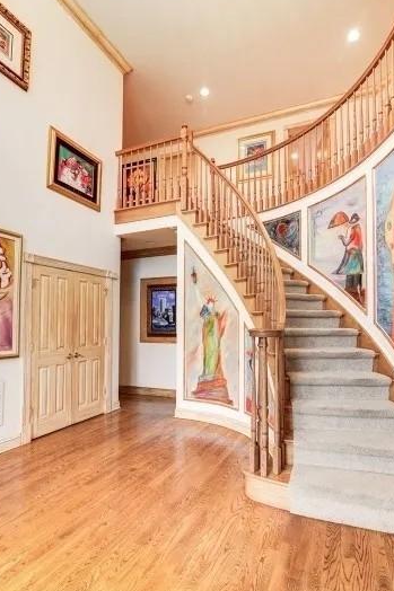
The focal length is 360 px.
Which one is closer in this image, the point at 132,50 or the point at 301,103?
the point at 132,50

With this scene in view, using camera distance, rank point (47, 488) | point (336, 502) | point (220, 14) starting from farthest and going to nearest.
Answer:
point (220, 14)
point (47, 488)
point (336, 502)

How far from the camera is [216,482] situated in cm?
315

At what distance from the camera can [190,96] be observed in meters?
7.08

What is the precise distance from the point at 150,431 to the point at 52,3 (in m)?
5.82

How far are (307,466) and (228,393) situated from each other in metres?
1.95

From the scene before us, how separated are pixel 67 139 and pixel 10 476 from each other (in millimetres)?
4110

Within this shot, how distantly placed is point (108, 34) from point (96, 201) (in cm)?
265

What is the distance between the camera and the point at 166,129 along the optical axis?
8323mm

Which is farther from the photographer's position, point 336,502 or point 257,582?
point 336,502

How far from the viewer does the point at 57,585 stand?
1.89 meters

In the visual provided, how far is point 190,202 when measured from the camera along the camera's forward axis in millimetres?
5347

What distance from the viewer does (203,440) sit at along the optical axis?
13.9 ft

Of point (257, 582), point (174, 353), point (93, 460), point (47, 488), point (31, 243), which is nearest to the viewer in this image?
point (257, 582)

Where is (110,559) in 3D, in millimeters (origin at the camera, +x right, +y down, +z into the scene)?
(-505, 1533, 2109)

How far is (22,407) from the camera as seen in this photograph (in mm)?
4117

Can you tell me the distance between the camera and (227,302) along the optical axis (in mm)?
4836

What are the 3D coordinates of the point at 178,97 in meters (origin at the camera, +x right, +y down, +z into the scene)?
(-0.37, -3.99, 7.13)

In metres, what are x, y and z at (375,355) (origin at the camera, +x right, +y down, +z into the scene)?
(1.89, 0.64, 3.87)

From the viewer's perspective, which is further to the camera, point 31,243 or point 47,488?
point 31,243

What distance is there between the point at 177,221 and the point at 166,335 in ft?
7.97

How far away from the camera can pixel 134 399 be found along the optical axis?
21.6 feet

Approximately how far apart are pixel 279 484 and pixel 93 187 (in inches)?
181
